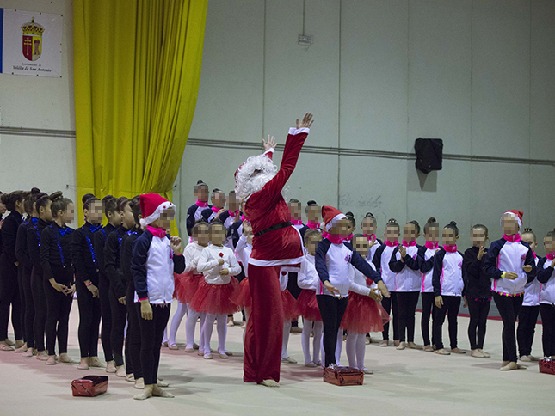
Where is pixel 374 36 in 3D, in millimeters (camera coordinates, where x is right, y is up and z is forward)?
(2151, 3798, 14030)

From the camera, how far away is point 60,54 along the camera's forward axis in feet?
36.8

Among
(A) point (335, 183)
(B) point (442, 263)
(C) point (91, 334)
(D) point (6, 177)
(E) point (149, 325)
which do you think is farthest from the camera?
(A) point (335, 183)

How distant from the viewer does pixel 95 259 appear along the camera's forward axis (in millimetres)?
5521

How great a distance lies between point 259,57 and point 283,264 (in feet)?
28.0

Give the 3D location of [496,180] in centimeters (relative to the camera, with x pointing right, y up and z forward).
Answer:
(526, 67, 1523)

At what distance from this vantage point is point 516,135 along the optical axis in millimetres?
15515

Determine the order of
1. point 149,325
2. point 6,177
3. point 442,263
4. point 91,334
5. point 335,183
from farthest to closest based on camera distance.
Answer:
point 335,183 → point 6,177 → point 442,263 → point 91,334 → point 149,325

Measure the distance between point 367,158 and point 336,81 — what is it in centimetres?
182

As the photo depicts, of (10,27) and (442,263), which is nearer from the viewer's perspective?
(442,263)

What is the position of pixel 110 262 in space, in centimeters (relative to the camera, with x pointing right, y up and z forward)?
(-134, -44, 510)

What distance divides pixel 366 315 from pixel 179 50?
7121 mm

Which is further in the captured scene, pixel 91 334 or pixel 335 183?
pixel 335 183

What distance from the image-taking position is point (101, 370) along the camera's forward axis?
17.9 ft

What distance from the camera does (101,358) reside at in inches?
241

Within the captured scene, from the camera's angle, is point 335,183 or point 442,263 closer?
point 442,263

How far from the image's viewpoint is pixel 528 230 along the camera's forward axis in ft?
24.7

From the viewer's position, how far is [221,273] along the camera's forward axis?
6200 millimetres

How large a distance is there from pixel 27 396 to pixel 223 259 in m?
2.42

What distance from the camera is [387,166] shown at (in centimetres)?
1414

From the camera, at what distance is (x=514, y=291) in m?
5.75

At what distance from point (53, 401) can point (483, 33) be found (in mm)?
13727

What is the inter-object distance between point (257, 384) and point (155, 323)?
3.54 feet
